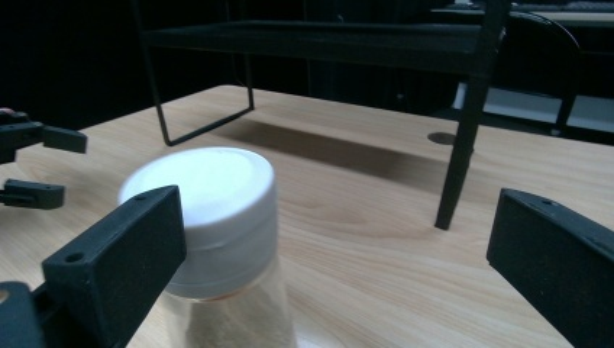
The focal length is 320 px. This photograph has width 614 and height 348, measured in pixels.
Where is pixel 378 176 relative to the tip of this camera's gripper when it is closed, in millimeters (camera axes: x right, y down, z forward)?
(66, -4, 214)

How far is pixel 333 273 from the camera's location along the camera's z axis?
0.703 ft

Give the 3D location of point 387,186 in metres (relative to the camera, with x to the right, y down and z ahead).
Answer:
(0.079, 0.012, 0.309)

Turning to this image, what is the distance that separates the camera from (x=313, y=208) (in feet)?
0.92

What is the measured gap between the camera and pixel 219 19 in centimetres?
144.0

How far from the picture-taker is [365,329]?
0.18 meters

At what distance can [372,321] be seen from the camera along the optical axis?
7.18 inches

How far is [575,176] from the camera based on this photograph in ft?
1.06

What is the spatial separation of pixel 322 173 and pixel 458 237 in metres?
0.14

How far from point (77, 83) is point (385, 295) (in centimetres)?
119.6

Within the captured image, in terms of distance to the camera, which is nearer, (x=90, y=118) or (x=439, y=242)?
(x=439, y=242)

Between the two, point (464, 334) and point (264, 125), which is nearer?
point (464, 334)

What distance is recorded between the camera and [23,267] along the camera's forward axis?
0.22 m

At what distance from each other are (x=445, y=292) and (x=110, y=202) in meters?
0.29

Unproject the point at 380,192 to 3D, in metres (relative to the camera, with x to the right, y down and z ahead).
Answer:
(0.070, 0.018, 0.301)

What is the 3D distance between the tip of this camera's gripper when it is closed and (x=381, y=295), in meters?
0.12

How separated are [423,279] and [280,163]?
19.7cm

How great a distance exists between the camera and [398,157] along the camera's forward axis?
363 millimetres

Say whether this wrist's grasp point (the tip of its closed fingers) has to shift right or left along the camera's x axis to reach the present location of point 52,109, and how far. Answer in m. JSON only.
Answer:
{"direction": "left", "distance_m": 0.803}

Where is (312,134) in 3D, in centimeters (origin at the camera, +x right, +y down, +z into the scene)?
(0.8, -5.3, 42.3)

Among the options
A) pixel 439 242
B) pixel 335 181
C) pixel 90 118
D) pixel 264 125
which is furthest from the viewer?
pixel 90 118

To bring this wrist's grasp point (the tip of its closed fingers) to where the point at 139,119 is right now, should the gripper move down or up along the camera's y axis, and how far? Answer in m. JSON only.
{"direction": "up", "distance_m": 0.089}

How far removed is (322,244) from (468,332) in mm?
108

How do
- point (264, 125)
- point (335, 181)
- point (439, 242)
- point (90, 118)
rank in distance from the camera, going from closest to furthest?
point (439, 242), point (335, 181), point (264, 125), point (90, 118)

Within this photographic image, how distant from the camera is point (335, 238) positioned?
0.24 meters

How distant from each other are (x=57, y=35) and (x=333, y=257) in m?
1.16

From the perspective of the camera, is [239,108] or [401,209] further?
[239,108]
